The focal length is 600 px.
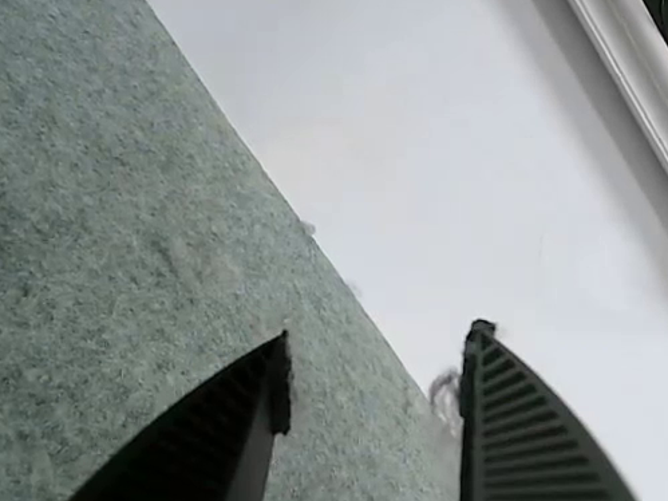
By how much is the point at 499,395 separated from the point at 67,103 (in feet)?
0.925

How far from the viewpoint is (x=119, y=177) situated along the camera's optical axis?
0.314m

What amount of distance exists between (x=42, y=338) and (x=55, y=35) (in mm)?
190

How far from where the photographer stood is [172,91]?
1.337ft

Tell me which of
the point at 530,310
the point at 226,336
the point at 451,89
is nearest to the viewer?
the point at 226,336

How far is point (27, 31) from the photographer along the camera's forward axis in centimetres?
31.3

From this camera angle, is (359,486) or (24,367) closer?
(24,367)

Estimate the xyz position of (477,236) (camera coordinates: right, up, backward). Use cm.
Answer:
(10.6, 1.0, -45.1)

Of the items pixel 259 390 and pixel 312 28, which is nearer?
pixel 259 390

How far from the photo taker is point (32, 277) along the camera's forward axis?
0.235 m

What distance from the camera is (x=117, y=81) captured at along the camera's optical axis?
1.178ft

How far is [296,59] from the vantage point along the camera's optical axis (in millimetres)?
436

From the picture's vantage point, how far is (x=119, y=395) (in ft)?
0.791

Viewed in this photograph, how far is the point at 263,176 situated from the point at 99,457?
10.76 inches

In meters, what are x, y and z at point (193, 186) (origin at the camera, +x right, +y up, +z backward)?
(-0.086, 0.039, -0.369)

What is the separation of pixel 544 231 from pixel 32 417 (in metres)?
0.354

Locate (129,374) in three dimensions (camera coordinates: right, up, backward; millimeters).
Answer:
(-86, -52, -251)

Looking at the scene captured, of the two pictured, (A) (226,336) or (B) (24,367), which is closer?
(B) (24,367)

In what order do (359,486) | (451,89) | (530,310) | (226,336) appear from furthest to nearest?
(530,310) > (451,89) > (359,486) > (226,336)

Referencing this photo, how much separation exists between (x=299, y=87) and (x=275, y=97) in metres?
0.020

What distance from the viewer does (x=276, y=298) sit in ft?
1.258

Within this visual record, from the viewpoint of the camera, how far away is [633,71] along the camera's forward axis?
380mm

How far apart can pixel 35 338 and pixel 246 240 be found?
0.592 feet
